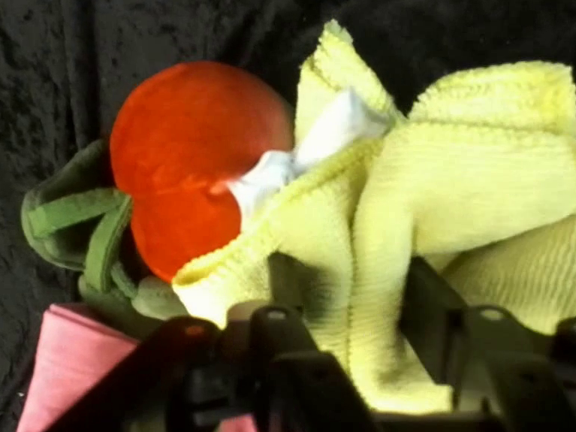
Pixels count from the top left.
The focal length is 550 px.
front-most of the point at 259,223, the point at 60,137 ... The point at 259,223.
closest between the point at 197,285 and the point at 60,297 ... The point at 197,285.
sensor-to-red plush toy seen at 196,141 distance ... 16.0cm.
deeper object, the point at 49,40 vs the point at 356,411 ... The point at 49,40.
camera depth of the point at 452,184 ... 13.9cm.
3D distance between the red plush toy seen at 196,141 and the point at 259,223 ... 3.2cm.
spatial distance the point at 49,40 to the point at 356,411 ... 23.0cm.
